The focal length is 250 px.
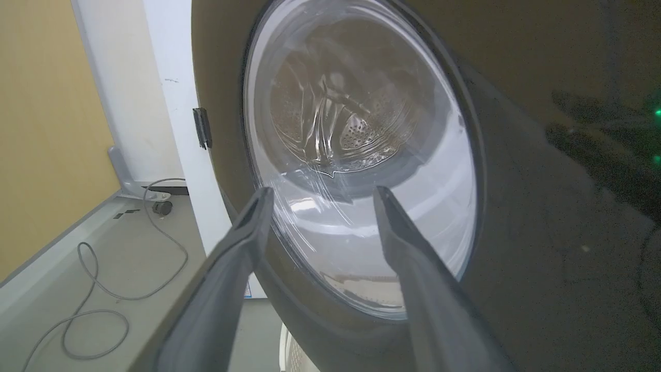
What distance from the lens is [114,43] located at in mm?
790

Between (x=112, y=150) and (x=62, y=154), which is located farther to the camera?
(x=112, y=150)

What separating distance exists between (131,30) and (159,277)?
0.776m

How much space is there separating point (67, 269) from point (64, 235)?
0.108 metres

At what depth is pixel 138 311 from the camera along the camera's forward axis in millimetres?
617

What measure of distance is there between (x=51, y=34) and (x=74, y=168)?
0.400 meters

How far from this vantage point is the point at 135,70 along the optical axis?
32.90 inches

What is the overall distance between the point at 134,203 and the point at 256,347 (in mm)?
828

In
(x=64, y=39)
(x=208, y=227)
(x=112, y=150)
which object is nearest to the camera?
(x=208, y=227)

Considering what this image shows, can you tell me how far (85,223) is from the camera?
836mm

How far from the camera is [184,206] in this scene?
1014 millimetres

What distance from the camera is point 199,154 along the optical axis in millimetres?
429

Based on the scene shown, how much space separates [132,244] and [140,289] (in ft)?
0.723

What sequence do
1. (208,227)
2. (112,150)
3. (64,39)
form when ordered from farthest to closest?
(112,150) → (64,39) → (208,227)

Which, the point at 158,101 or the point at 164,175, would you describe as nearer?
the point at 158,101

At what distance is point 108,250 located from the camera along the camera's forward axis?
2.627ft

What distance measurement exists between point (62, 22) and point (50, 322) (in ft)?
2.766

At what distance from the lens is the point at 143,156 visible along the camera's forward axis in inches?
39.12

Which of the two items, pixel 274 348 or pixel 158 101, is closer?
pixel 274 348

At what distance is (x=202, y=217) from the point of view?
0.497m

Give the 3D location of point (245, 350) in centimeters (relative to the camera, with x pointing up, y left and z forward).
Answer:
(-37.1, 17.9, 53.9)

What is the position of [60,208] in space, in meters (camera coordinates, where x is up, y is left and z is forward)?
(-0.088, 0.818, 0.737)

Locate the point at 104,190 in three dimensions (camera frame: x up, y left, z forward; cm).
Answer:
(-4.0, 81.2, 89.3)
